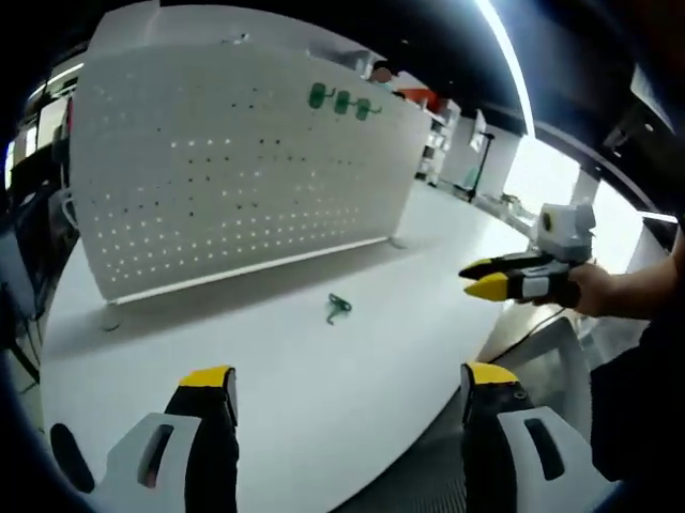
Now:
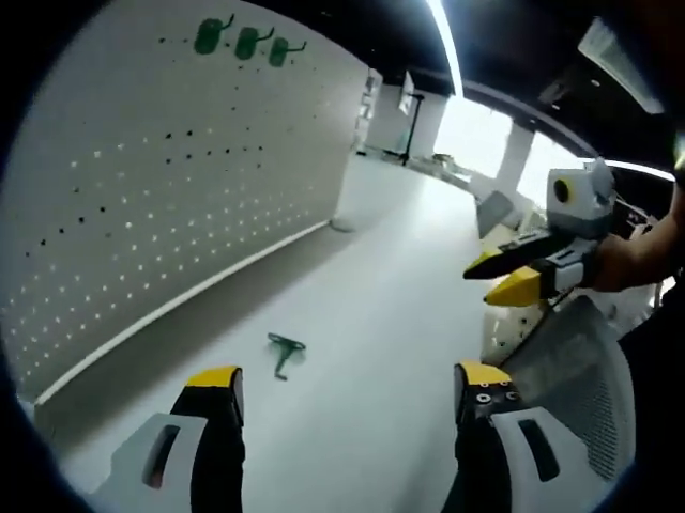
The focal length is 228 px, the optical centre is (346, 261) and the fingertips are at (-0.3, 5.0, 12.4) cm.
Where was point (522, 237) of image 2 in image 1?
[510, 254]
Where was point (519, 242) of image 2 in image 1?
[507, 257]
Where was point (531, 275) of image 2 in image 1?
[499, 278]
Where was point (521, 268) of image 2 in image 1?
[496, 273]
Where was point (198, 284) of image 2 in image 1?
[264, 263]
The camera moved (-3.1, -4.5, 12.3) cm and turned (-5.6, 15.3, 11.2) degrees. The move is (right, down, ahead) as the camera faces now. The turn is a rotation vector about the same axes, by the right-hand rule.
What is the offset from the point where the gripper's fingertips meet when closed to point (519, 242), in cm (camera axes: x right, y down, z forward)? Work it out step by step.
In image 1: (507, 257)
Lens distortion: noticeable, but triangulation still works here
With the camera's turn undone = (507, 257) rotated by (5.6, -15.3, -11.2) degrees = (425, 215)
Shift in x = 425 - 519 = -94 px
Pixels from centre = 425 - 346 = 79 px
Depth = (focal length * move right - pixels from centre * move ahead) / shift = (228 * (-3.1) - 79 * 12.3) / (-94) = (-706.8 - 971.7) / (-94) = -1678.5 / (-94) = 17.9 cm
Right of the camera ~ 17.3 cm
Down from the camera ~ -2.0 cm
From the fingertips = (right, down, depth) - fingertips = (17.3, -2.0, 17.9) - (-0.3, 5.0, 12.4) = (17.6, -7.0, 5.5) cm
Would closing now pinch that exact spot? no
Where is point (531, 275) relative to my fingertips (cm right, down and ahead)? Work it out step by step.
In image 1: (499, 278)
Lens distortion: too large to triangulate
Estimated depth ~ 13.2 cm
Right of the camera ~ 14.2 cm
Down from the camera ~ 1.0 cm
From the fingertips = (right, down, depth) - fingertips = (14.2, 1.0, 13.2) - (-0.3, 5.0, 12.4) = (14.5, -4.0, 0.8) cm
Would closing now pinch that exact spot? no
